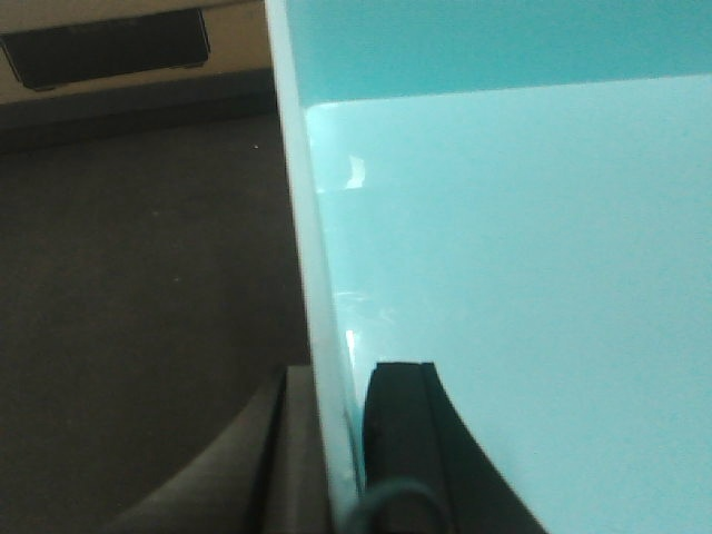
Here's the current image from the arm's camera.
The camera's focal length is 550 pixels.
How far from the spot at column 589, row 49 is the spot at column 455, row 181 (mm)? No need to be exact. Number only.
76
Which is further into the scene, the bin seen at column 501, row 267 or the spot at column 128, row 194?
spot at column 128, row 194
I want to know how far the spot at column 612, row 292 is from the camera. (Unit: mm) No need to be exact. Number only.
205
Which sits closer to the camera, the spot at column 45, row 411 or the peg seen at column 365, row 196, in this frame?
peg not found
